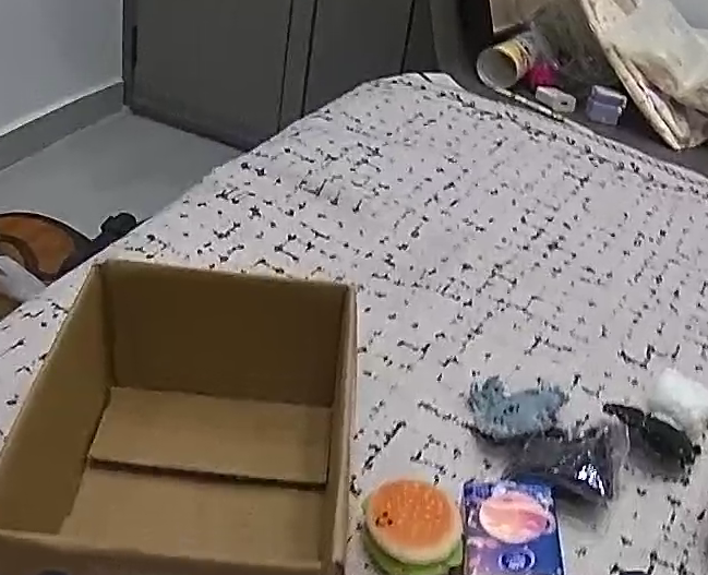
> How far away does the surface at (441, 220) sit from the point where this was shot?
72 centimetres.
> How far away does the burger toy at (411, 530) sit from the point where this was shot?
40 centimetres.
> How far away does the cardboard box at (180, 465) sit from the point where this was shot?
45 centimetres.
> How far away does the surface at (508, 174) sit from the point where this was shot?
80 centimetres.
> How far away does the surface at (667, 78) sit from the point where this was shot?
102 centimetres.
